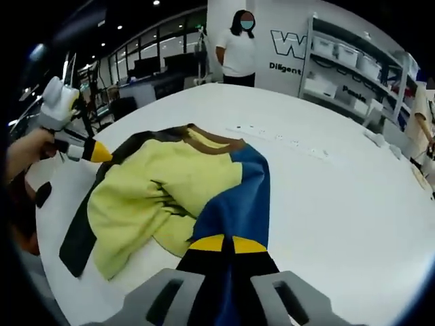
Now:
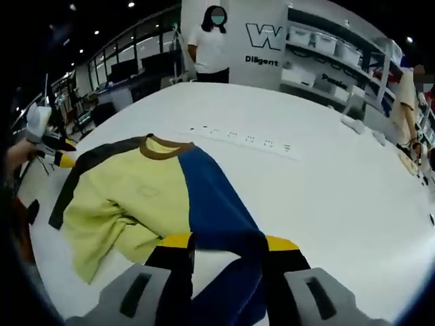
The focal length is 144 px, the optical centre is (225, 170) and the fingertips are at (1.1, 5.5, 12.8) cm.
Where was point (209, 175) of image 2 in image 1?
[259, 174]
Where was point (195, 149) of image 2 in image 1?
[246, 147]
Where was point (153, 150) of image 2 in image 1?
[204, 143]
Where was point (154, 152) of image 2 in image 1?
[205, 145]
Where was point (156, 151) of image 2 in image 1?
[207, 145]
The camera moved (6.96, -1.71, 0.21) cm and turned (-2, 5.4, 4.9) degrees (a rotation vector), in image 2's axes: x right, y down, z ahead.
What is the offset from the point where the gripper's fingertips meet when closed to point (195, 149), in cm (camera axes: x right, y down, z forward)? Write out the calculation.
In image 1: (246, 147)
Lens distortion: small
Corrected for the turn = (246, 147) rotated by (2, -5.4, -4.9) degrees = (230, 141)
Disparity in x = 230 - 195 = 35 px
Pixels from centre = 230 - 225 = 5 px
Depth = (focal length * move right - pixels from centre * move ahead) / disparity = (144 * 6.96 - 5 * 0.21) / 35 = (1002.24 - 1.05) / 35 = 1001.19 / 35 = 28.6 cm
Right of the camera: about -6.1 cm
Down from the camera: about -4.2 cm
From the fingertips = (right, down, depth) - fingertips = (-6.1, -4.2, 28.6) - (1.1, 5.5, 12.8) = (-7.2, -9.7, 15.8) cm
Between the fingers? no
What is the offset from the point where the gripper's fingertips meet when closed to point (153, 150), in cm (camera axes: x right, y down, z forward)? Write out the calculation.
In image 1: (204, 143)
Lens distortion: too large to triangulate
Estimated depth: about 27.2 cm
Right of the camera: about -14.9 cm
Down from the camera: about -4.2 cm
From the fingertips = (right, down, depth) - fingertips = (-14.9, -4.2, 27.2) - (1.1, 5.5, 12.8) = (-16.0, -9.7, 14.4) cm
Between the fingers? no
